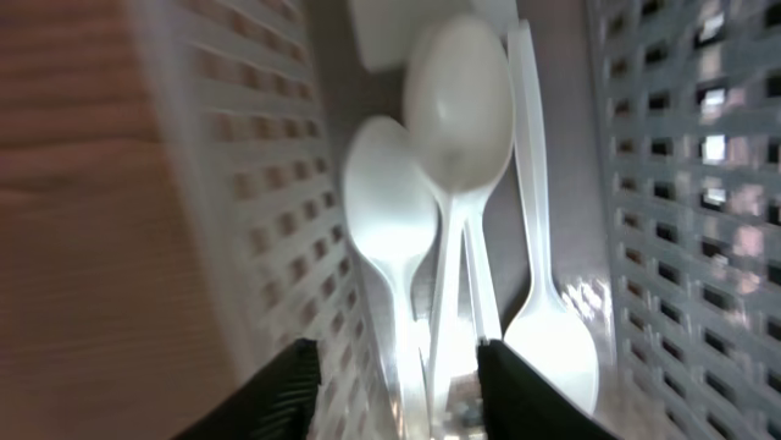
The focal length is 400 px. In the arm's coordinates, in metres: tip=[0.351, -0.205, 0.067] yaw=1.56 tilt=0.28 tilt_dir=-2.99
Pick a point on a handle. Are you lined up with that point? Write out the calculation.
Handle: pixel (481, 281)
Where the gripper would land: (400, 267)
Gap right in the picture ≈ 0.035 m
Gap up in the picture ≈ -0.006 m
Picture right, in the arm's axes = (cos(yaw), sin(yaw)) = (cos(1.56), sin(1.56)) = (0.011, 1.000)
Picture up, in the arm's axes = (-sin(yaw), cos(yaw)) = (-1.000, 0.011)
Move = gap right * picture right + gap up * picture up = 0.035 * (0.011, 1.000) + (-0.006) * (-1.000, 0.011) = (0.006, 0.035) m
Target = tip + move = (0.351, -0.205) + (0.006, 0.035) = (0.357, -0.170) m
Distance to move = sqrt(0.006^2 + 0.035^2) = 0.036 m
Lined up (within 0.02 m)? 0.036 >= 0.02, so no
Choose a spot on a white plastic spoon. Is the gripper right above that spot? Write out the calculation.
White plastic spoon: pixel (459, 117)
Where the gripper would land: (400, 267)
Gap right in the picture ≈ 0.021 m
Gap up in the picture ≈ 0.060 m
Picture right, in the arm's axes = (cos(yaw), sin(yaw)) = (cos(1.56), sin(1.56)) = (0.011, 1.000)
Picture up, in the arm's axes = (-sin(yaw), cos(yaw)) = (-1.000, 0.011)
Move = gap right * picture right + gap up * picture up = 0.021 * (0.011, 1.000) + 0.060 * (-1.000, 0.011) = (-0.060, 0.022) m
Target = tip + move = (0.351, -0.205) + (-0.060, 0.022) = (0.291, -0.183) m
Distance to move = sqrt((-0.060)^2 + 0.022^2) = 0.064 m
Lined up (within 0.02 m)? 0.064 >= 0.02, so no
